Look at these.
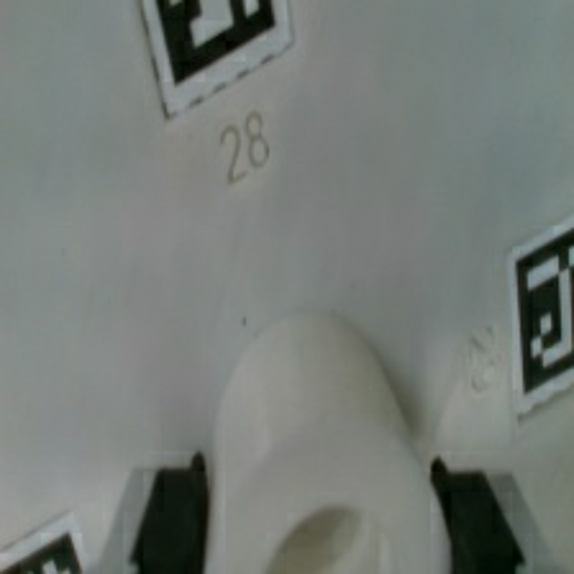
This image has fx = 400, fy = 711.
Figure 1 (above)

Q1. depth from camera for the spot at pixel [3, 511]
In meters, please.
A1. 0.088 m

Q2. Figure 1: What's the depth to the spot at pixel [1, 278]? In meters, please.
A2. 0.079 m

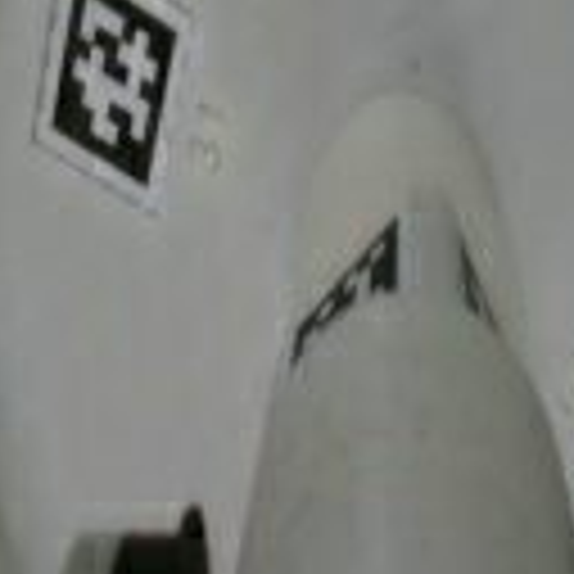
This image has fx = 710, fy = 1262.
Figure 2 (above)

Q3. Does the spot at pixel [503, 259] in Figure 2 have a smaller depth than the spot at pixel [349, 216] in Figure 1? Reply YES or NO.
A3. NO

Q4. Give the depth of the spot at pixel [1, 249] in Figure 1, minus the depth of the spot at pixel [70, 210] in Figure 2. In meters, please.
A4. -0.074 m

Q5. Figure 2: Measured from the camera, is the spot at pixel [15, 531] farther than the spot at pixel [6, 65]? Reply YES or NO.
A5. YES

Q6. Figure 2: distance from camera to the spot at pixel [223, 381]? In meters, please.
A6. 0.158 m

